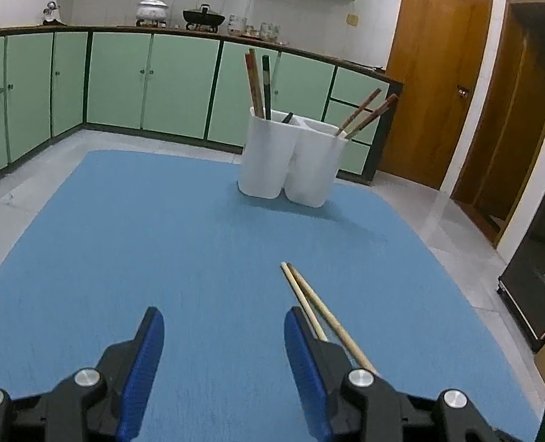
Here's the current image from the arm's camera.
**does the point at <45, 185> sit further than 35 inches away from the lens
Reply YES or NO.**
YES

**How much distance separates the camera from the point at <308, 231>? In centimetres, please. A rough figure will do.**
45 centimetres

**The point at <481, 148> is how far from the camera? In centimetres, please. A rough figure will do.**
254 centimetres

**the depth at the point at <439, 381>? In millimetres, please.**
265 millimetres

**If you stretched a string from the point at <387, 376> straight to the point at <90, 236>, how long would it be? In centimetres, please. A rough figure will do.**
33 centimetres

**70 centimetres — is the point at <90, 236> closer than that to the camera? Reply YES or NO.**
YES

